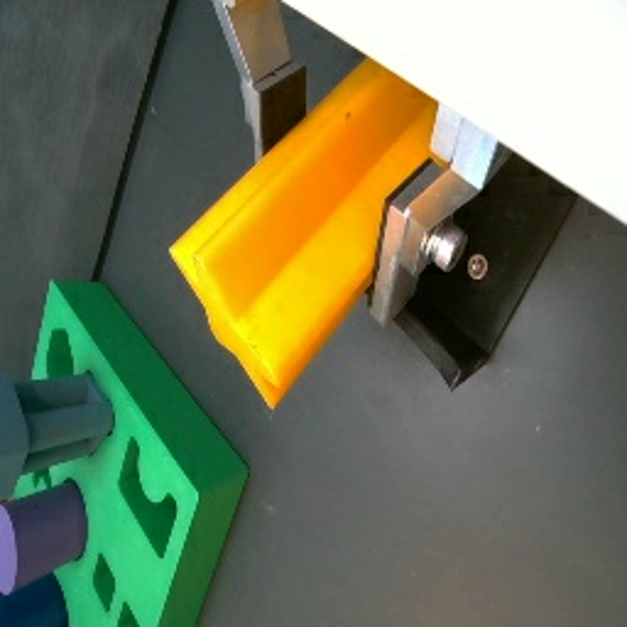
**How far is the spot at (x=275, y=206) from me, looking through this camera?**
approximately 13.2 centimeters

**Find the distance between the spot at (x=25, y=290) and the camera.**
approximately 38.2 centimeters

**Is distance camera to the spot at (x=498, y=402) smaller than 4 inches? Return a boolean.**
false

